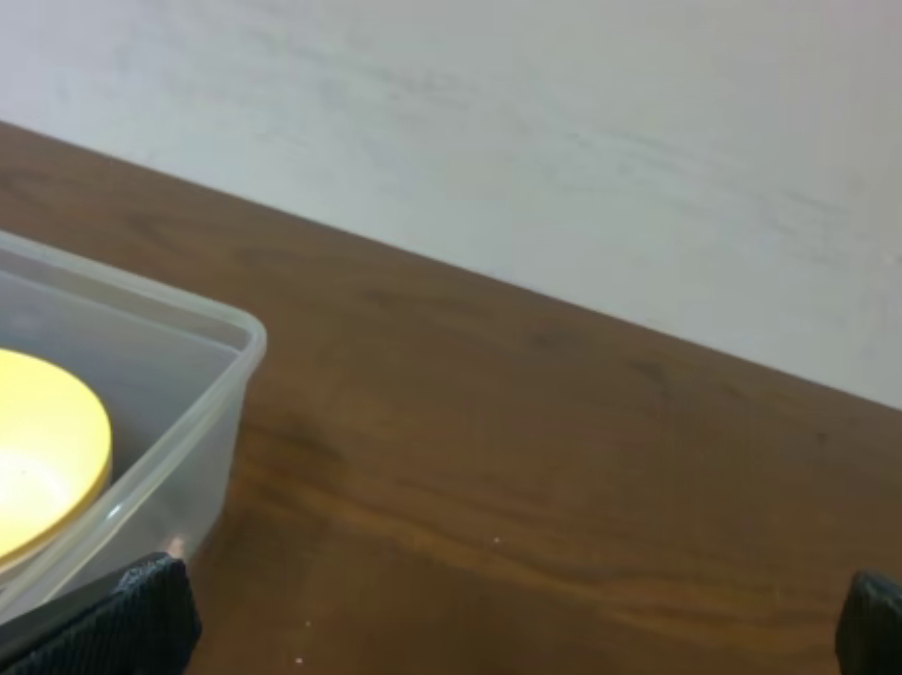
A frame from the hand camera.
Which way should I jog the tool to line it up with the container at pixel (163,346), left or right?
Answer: left
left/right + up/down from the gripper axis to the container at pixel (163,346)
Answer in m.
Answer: 0.139m left, 0.032m down
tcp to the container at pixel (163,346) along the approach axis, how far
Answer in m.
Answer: 0.178m
